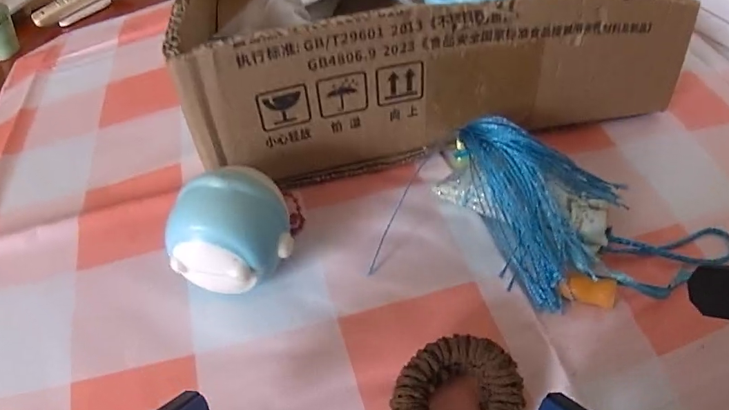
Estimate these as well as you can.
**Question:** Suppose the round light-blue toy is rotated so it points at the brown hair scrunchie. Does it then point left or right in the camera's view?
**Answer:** right

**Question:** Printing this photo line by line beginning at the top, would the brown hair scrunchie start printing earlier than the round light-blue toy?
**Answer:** no

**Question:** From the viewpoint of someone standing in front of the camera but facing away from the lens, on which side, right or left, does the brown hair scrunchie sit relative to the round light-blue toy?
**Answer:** right

